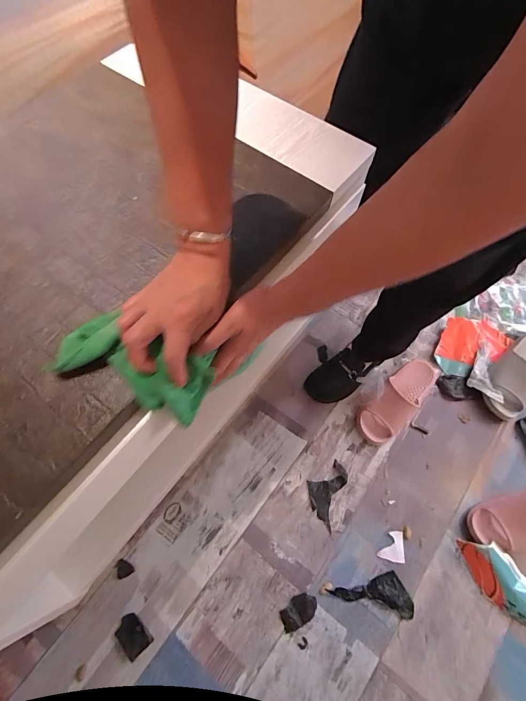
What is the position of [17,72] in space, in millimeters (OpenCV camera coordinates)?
(-378, -428, 530)

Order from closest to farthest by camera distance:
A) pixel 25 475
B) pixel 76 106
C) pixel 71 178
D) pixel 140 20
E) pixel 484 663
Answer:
pixel 140 20 < pixel 25 475 < pixel 71 178 < pixel 76 106 < pixel 484 663

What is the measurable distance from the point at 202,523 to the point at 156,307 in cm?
57.3

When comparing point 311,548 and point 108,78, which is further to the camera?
point 311,548

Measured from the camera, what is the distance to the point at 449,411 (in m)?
0.841

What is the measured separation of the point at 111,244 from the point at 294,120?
346 millimetres

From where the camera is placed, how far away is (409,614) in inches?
25.93

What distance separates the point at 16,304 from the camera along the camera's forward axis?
40.6cm

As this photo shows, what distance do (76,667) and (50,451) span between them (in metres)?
0.573

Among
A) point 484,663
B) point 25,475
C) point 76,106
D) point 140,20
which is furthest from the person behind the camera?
point 484,663

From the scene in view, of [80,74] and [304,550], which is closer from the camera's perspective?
[80,74]

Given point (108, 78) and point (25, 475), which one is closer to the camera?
point (25, 475)

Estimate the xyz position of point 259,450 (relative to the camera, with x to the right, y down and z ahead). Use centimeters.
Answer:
(-0.8, 23.4, 80.4)

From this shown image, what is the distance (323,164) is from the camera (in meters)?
0.509

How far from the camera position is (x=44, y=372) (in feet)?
1.235

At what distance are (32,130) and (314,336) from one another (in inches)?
27.51

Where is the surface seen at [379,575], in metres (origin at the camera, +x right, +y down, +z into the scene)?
(0.234, 0.453, 0.694)

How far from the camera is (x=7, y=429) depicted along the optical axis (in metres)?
0.352

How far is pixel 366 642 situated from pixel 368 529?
0.191m

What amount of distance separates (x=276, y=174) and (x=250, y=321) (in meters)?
0.259

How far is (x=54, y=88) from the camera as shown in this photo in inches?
21.85

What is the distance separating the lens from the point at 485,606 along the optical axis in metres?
0.660

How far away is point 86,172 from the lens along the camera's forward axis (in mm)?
502
